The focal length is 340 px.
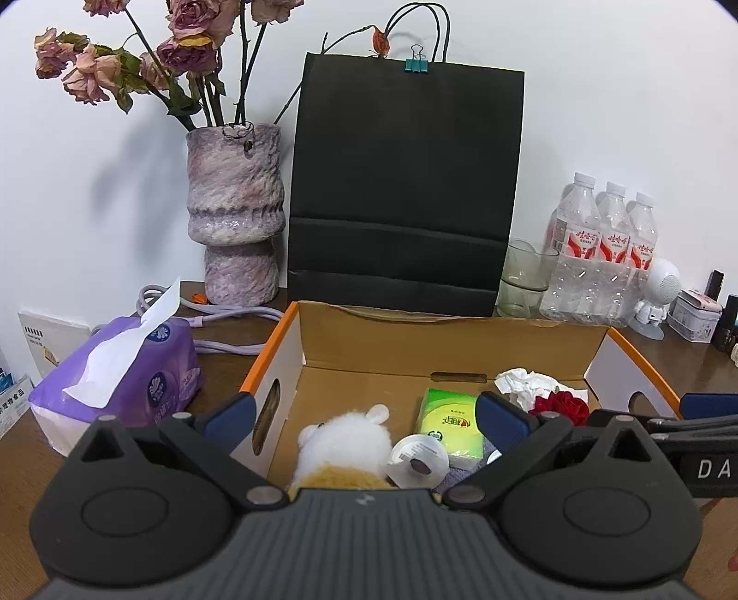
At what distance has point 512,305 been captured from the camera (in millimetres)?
472

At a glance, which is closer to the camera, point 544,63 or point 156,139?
point 544,63

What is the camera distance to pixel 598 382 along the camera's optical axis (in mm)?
306

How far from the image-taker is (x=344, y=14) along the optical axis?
363mm

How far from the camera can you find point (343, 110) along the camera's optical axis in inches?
13.39

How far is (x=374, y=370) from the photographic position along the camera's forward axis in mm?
338

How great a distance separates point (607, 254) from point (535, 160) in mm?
178

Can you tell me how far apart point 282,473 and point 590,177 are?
521 mm

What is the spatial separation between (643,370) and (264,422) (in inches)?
12.90

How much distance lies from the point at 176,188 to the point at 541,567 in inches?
24.74

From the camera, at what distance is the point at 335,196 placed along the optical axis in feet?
1.24

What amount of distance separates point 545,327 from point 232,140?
39.6 centimetres

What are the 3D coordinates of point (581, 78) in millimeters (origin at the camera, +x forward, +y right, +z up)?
(363, 329, 353)

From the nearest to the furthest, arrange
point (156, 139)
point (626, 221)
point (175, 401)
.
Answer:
point (175, 401) → point (626, 221) → point (156, 139)

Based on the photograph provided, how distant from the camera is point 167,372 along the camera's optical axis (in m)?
0.24

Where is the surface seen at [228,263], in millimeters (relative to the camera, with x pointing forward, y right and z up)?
(423, -181, 60)

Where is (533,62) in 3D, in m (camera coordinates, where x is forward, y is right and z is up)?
(0.366, 0.244, 0.362)

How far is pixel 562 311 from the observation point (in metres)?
0.49

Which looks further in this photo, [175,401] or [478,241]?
[478,241]

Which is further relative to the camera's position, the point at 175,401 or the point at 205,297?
the point at 205,297

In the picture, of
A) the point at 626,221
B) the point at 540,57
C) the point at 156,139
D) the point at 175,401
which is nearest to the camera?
the point at 175,401

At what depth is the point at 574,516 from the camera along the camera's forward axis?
4.6 cm

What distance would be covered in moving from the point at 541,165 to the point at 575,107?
0.12 meters
